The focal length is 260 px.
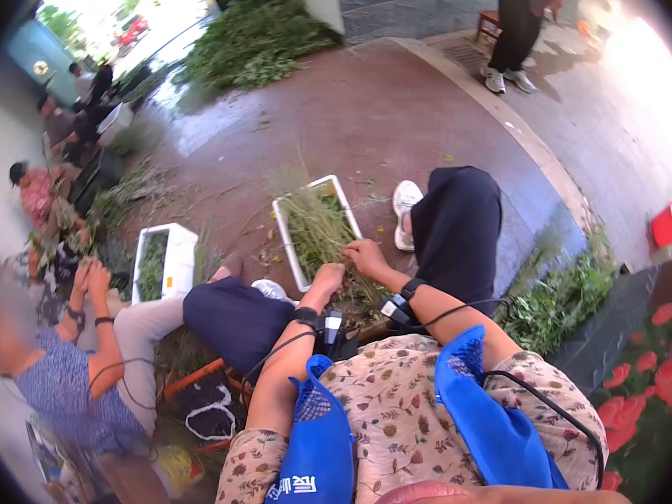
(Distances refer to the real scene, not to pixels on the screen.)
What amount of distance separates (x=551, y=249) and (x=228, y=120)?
1684 mm

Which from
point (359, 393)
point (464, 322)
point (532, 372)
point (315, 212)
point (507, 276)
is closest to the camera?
point (532, 372)

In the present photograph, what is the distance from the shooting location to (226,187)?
3.580ft

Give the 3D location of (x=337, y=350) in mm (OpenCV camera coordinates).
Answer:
(3, 175, 433)

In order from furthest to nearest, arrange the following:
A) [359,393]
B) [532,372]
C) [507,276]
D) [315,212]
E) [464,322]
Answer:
1. [507,276]
2. [315,212]
3. [464,322]
4. [359,393]
5. [532,372]

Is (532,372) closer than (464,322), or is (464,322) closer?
(532,372)

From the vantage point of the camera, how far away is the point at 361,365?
13.64 inches

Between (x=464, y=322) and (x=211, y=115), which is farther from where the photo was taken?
(x=211, y=115)

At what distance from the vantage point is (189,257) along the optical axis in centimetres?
93.2

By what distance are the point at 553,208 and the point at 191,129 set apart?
1945mm

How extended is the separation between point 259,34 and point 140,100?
1.219 meters

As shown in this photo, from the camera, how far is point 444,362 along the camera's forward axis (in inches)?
9.50

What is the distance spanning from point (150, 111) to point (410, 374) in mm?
2214

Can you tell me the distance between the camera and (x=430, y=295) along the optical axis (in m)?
0.426

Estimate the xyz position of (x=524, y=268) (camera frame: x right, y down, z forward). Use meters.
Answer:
(0.713, 0.063, 0.779)

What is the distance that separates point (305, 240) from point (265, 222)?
0.961 ft

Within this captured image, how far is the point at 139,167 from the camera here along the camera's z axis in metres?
1.216

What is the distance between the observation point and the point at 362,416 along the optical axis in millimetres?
240

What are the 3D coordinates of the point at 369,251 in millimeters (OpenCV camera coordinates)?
(71, -1, 543)

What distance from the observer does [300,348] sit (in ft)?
1.378

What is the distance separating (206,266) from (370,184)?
762 millimetres

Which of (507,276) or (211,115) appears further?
(211,115)

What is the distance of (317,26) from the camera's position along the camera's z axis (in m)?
1.129
